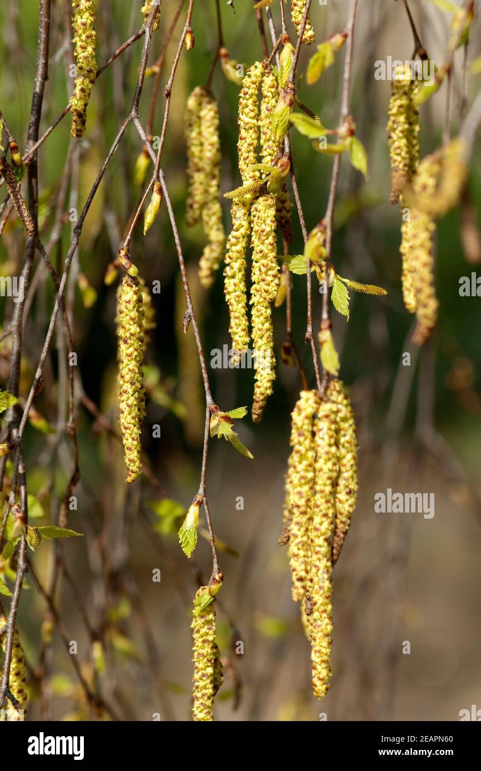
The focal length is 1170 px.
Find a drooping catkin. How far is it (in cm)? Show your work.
Location: (322, 545)
Edge pixels: (317, 698), (326, 399)
Size in pixels = √((326 − 317)² + (698 − 399)²) = 299 px
Physical size ≈ 5.7 cm
Depth = focal length × physical size / size in pixels = 1170 × 5.7 / 299 = 22.3 cm
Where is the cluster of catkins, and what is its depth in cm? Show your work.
Location: (261, 231)
Edge pixels: (255, 419), (257, 61)
Size in pixels = √((257 − 255)² + (419 − 61)²) = 358 px
Physical size ≈ 7.1 cm
Depth = focal length × physical size / size in pixels = 1170 × 7.1 / 358 = 23.2 cm
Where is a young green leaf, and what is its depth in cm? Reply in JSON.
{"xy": [57, 532], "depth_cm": 25.1}
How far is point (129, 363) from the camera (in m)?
0.238
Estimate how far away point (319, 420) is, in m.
0.220
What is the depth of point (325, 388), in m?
0.223
